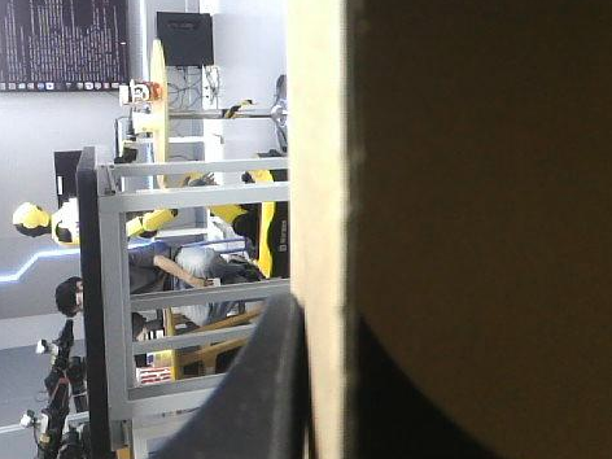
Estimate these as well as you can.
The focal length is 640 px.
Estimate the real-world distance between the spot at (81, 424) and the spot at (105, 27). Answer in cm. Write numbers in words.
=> Three hundred sixty-four centimetres
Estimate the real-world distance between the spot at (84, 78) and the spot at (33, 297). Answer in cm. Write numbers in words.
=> One hundred seventy-one centimetres
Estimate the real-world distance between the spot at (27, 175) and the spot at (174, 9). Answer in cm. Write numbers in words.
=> One hundred seventy centimetres
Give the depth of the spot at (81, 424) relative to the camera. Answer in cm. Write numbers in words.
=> Two hundred seven centimetres
